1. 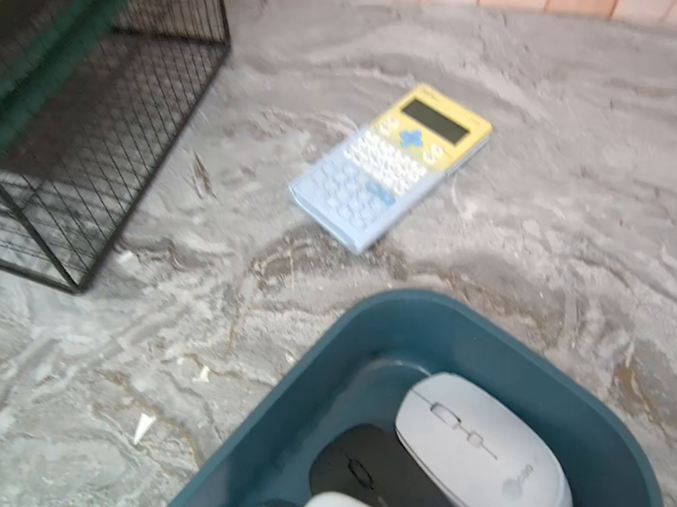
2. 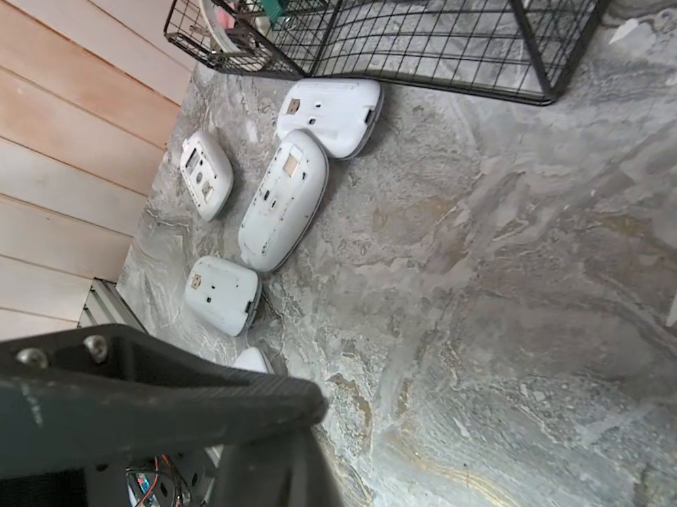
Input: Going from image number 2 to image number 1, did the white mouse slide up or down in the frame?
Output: Down.
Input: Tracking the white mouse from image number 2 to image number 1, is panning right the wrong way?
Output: No.
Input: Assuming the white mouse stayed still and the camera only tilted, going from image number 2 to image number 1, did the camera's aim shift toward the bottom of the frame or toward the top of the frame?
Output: Toward the top of the frame.
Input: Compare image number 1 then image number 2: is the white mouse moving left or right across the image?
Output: Left.
